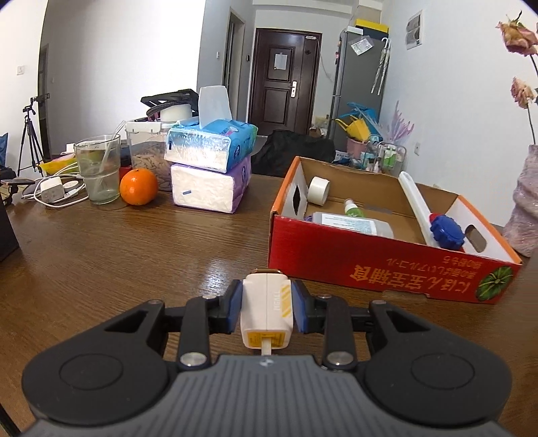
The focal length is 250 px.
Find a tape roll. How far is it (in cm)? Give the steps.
Pixel: (319, 189)
Opposite edges: (314, 204), (322, 178)
Size in the image = √((322 − 314)² + (204 − 178)²) = 27 px
True size ≈ 4.4 cm
Depth = focal length × true size / size in the image = 250 × 4.4 / 27 = 40.7 cm
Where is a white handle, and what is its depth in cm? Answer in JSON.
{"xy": [415, 198], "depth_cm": 33.9}
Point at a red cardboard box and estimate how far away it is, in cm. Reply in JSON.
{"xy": [370, 266], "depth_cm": 23.3}
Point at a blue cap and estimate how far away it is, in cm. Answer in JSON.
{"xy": [446, 232], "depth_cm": 25.6}
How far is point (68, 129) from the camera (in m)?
2.635
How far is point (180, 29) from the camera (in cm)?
190.5
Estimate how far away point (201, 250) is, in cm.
28.9
